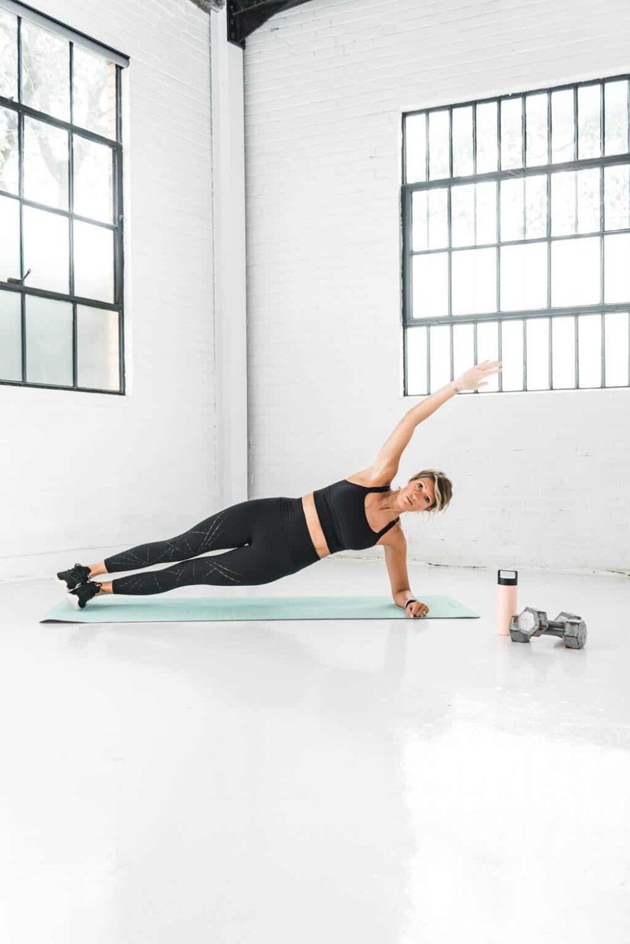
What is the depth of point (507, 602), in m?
3.377
